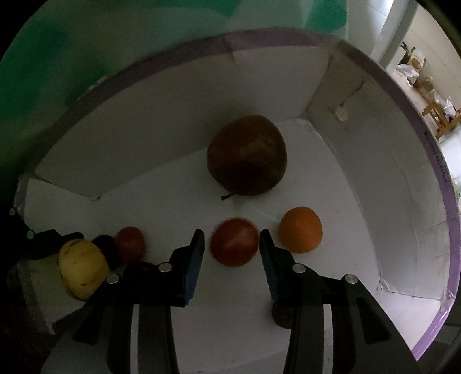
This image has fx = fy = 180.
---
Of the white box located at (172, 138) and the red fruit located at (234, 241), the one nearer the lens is the red fruit.
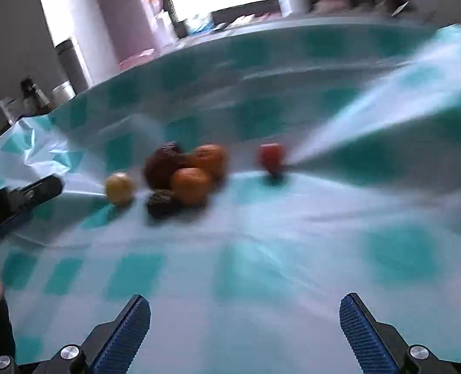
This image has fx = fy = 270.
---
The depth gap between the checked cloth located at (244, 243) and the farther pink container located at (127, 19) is 12 inches.
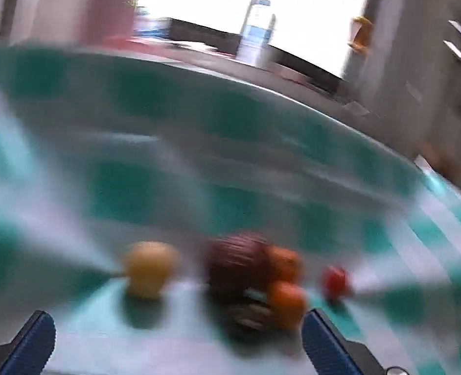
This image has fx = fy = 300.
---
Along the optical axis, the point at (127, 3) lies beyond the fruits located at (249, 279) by 8 inches.
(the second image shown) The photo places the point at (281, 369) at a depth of 5 inches.
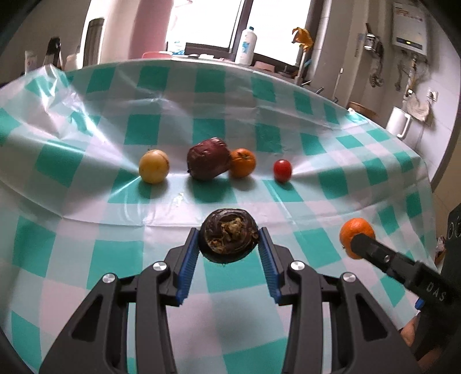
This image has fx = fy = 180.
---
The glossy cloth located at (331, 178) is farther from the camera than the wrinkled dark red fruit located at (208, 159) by 3 inches.
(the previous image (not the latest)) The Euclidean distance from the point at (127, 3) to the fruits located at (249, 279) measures 19 inches.
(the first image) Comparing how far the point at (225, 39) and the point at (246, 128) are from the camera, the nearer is the point at (225, 39).
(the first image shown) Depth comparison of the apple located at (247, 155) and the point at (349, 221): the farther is the point at (349, 221).
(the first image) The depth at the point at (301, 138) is 7 inches.
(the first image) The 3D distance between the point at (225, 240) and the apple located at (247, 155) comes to 2 inches.
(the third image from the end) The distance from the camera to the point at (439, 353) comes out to 4 inches.
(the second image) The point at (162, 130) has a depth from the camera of 15 inches.
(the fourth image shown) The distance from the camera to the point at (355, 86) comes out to 33 inches.
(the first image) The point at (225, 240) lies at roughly 4 inches from the camera.
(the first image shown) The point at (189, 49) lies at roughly 3 inches from the camera.
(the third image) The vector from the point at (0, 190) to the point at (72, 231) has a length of 3 inches.
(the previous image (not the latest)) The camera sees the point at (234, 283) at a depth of 9 inches.
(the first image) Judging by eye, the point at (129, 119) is 4 inches from the camera.
